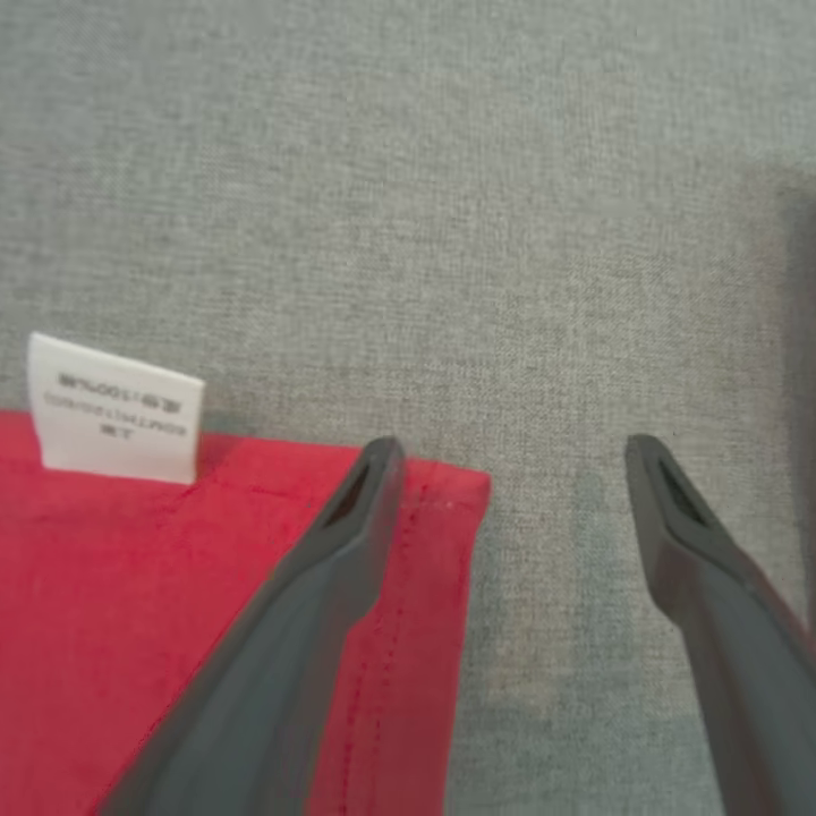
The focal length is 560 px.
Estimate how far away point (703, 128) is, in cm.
17.1
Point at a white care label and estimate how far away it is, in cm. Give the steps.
Position in the image: (111, 404)
Opposite edges: (29, 399), (199, 417)
Apparent size = √((199 - 29)² + (417 - 399)²) = 171 px
Physical size ≈ 2.7 cm
Depth = focal length · physical size / apparent size = 560 · 2.7 / 171 = 8.8 cm
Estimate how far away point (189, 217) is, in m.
0.127
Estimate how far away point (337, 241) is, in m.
0.134
